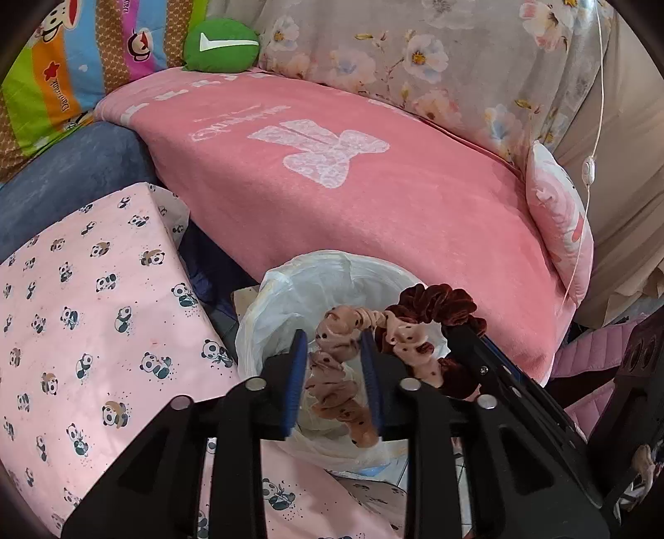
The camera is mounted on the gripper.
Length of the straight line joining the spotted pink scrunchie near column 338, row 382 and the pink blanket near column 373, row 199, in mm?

300

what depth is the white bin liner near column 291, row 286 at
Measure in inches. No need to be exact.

12

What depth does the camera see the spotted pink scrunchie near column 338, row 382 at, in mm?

142

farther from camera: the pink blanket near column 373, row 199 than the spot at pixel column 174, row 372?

Yes.

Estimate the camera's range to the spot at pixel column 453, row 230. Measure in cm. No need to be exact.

39

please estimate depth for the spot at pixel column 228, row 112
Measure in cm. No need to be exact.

48

